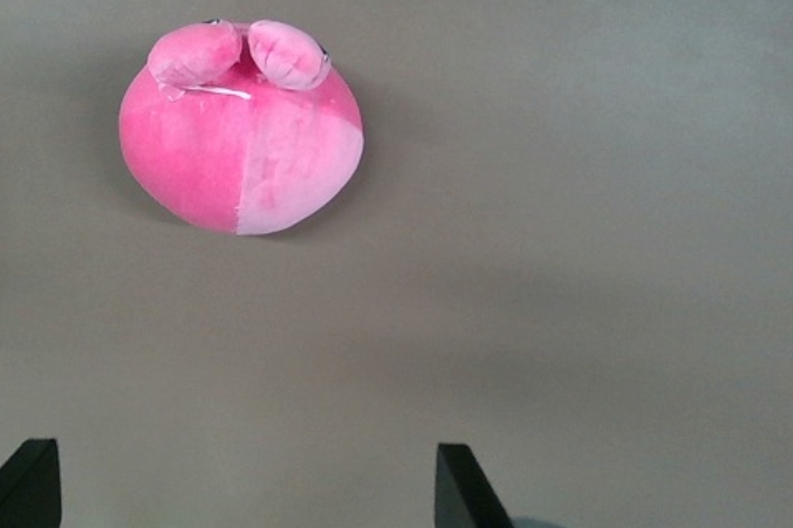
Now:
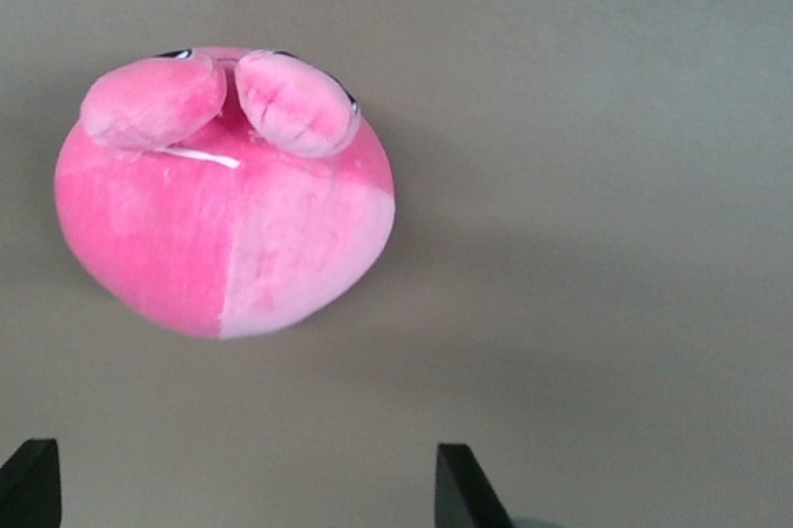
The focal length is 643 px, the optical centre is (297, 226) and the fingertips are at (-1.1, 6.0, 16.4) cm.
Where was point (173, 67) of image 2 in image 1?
[208, 28]
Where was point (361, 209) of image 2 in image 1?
[336, 134]
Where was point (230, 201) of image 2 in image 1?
[245, 121]
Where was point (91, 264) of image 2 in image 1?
[146, 177]
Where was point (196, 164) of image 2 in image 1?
[222, 97]
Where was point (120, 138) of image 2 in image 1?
[175, 75]
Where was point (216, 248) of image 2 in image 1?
[235, 155]
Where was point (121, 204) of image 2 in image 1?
[170, 128]
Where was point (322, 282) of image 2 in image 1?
[309, 188]
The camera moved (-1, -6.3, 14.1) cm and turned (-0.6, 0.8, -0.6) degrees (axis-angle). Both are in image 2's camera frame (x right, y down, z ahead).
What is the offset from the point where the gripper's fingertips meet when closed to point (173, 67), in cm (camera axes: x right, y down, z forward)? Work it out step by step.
Same point in image 1: (208, 28)
Lens distortion: small
With the camera's turn undone = (208, 28) rotated by (0.6, -0.8, 0.6) degrees = (201, 19)
Disparity in y = 19 - 67 = -48 px
Pixels from centre = 19 - 226 = -207 px
Depth = (focal length * move down - pixels from centre * move ahead) / disparity = (643 * (-6.3) - (-207) * 14.1) / (-48) = (-4050.9 - (-2918.7)) / (-48) = -1132.2 / (-48) = 23.6 cm
Right of the camera = (x - centre x) * depth / focal length = (173 - 297) * 23.6 / 643 = -4.6 cm
Down from the camera = (y - centre y) * depth / focal length = (67 - 226) * 23.6 / 643 = -5.8 cm
From the fingertips = (right, down, depth) - fingertips = (-4.6, -5.8, 23.6) - (-1.1, 6.0, 16.4) = (-3.5, -11.8, 7.2) cm
Is that point where the fingertips would close? no
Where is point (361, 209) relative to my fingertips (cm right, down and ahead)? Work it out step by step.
Same point in image 1: (336, 134)
Lens distortion: small
With the camera's turn undone = (336, 134) rotated by (0.6, -0.8, 0.6) degrees = (328, 128)
Disparity in y = 128 - 209 = -81 px
Pixels from centre = 128 - 226 = -98 px
Depth = (focal length * move down - pixels from centre * move ahead) / disparity = (643 * (-6.3) - (-98) * 14.1) / (-81) = (-4050.9 - (-1381.8)) / (-81) = -2669.1 / (-81) = 33.0 cm
Right of the camera = (x - centre x) * depth / focal length = (361 - 297) * 33.0 / 643 = 3.3 cm
Down from the camera = (y - centre y) * depth / focal length = (209 - 226) * 33.0 / 643 = -0.9 cm
From the fingertips = (right, down, depth) - fingertips = (3.3, -0.9, 33.0) - (-1.1, 6.0, 16.4) = (4.4, -6.9, 16.6) cm
Is that point where the fingertips would close? no
